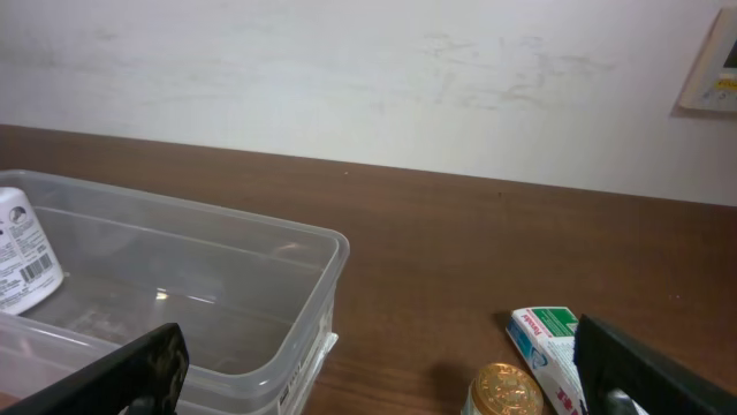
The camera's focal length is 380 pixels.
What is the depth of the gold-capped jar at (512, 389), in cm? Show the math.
Real span ≈ 4.2 cm
Edge pixels: (469, 389), (539, 389)
Apparent span = 539 - 469 = 70 px
Distance from the camera = focal length × real span / apparent span = 380 × 4.2 / 70 = 22.8 cm
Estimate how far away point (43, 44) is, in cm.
62.7
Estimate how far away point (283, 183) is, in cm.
55.9
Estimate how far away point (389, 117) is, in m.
0.599
